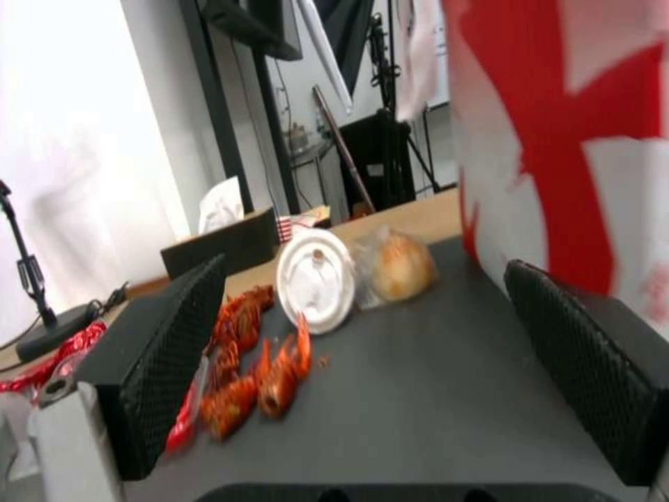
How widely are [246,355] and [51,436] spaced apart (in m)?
0.364

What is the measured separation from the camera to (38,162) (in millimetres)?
813

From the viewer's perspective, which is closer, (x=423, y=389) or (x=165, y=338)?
(x=165, y=338)

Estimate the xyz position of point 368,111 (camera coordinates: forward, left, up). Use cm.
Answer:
(261.1, -25.6, 80.6)

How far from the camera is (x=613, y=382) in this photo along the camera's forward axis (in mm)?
76

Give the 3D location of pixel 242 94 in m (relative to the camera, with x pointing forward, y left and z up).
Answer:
(1.103, 0.304, 0.384)

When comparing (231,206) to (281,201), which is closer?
(231,206)

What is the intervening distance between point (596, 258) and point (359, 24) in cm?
120.2

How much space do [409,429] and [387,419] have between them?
2.1 centimetres

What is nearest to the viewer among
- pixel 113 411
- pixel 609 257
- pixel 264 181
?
pixel 113 411

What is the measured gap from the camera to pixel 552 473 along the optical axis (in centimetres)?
18.4

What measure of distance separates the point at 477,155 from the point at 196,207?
74.6 cm

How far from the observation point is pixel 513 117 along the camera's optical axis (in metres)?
0.218

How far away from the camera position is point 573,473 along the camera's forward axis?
18.0 centimetres

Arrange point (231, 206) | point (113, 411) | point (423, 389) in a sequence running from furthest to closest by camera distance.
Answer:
point (231, 206) → point (423, 389) → point (113, 411)

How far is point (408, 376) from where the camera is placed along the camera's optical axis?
0.291 metres

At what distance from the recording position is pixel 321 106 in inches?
99.19

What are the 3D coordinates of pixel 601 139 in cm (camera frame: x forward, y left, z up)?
(15.8, -12.5, 3.9)

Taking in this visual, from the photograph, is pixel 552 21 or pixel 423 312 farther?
pixel 423 312

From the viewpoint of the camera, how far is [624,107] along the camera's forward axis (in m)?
0.145

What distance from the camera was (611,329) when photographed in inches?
3.15

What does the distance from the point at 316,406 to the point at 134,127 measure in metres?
0.719

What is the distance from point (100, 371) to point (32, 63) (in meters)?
0.990
